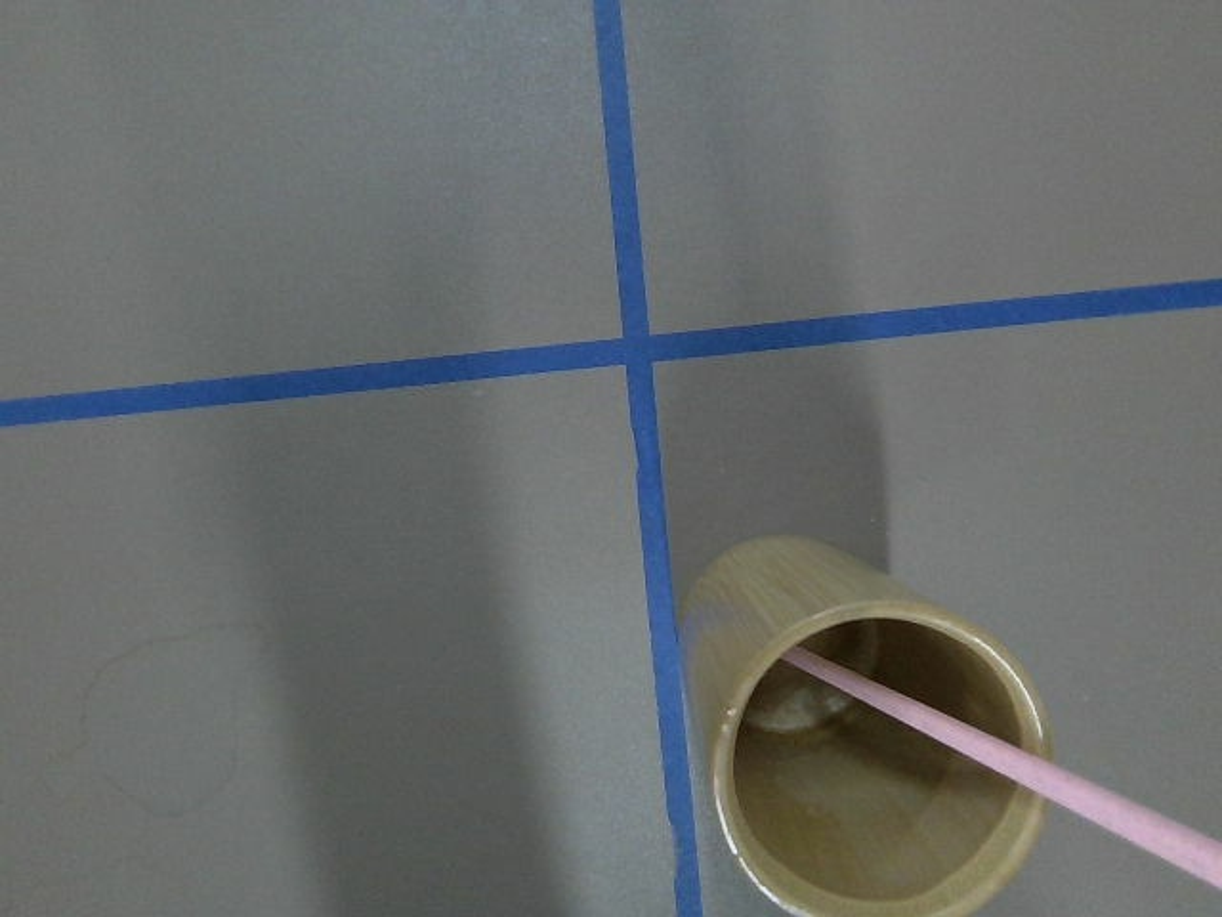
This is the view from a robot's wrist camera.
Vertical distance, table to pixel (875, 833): 91 mm
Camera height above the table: 334 mm
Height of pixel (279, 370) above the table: 0 mm
